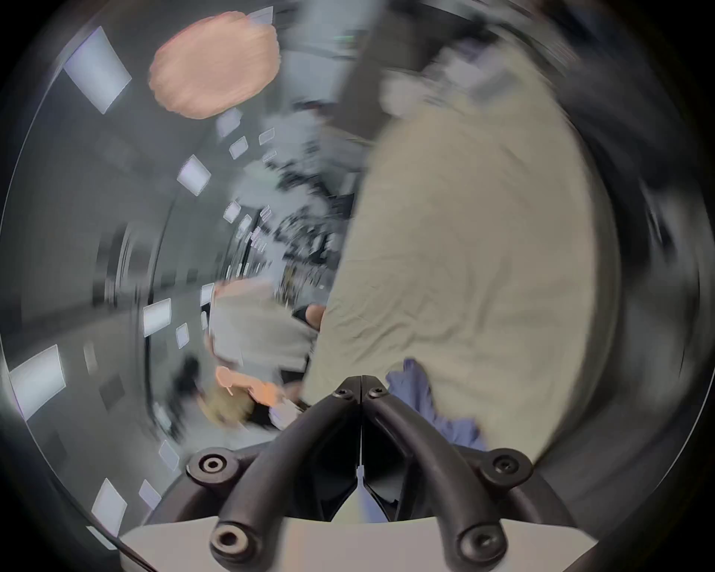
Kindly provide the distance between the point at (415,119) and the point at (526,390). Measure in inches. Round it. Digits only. 29
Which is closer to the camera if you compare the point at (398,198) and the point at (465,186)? point at (465,186)
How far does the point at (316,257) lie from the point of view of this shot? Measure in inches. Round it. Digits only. 168
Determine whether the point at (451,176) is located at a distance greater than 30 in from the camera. No
